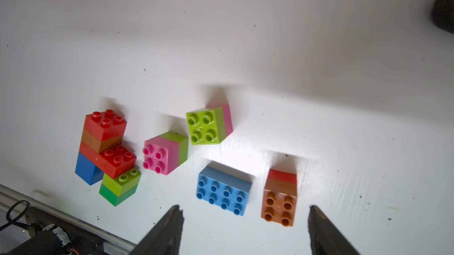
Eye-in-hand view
Prompt: From the camera's viewpoint, is the pink brick seen at (161,149) to the left of the gripper? Write 1 for yes and 0 for no.
Response: 1

Prompt: Euclidean distance to the gripper's fingertips: which is larger, that of the orange lego brick seen at (99,146) or that of the long blue brick seen at (218,184)? Name the object.
Response: the orange lego brick

Prompt: Seen from the wrist camera, is moving the long blue brick seen at (218,184) toward the lime brick seen at (119,184) a move to the right or to the left?
Response: left

